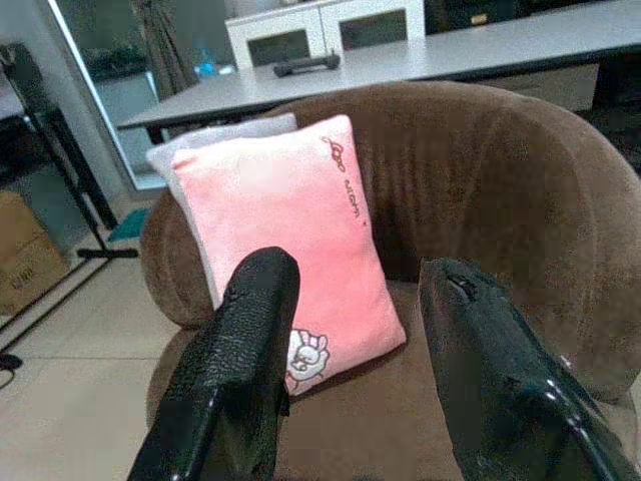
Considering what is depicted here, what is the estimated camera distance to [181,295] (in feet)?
2.575

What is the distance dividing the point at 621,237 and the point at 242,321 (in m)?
0.588

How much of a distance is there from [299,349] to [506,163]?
1.419ft

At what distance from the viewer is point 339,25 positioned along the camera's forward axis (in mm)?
1420

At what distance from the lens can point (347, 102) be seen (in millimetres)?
831

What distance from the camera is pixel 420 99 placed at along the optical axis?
0.770 metres

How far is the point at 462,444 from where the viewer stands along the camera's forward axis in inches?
3.06

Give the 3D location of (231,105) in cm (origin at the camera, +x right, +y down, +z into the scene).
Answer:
(-22.3, -32.4, 99.2)

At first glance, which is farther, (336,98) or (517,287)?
(336,98)

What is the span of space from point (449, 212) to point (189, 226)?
0.472 m

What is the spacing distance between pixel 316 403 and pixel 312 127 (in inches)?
16.41

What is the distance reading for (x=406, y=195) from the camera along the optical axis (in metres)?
0.778

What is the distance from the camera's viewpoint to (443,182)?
738 mm

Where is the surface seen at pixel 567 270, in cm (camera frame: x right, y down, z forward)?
(32.2, 4.0, 54.2)

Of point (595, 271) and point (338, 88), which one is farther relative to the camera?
point (338, 88)

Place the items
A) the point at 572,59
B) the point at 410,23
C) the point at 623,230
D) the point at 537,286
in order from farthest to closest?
the point at 410,23
the point at 572,59
the point at 537,286
the point at 623,230

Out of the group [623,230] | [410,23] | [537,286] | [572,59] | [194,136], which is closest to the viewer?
[623,230]

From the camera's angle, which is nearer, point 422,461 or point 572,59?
point 422,461

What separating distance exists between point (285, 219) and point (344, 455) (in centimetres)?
32.6

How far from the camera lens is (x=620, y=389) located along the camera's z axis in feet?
1.818

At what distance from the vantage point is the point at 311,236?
576mm

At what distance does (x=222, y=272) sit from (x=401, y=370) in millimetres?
313

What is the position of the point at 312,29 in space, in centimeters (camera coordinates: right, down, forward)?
(-4.0, -73.9, 143.9)
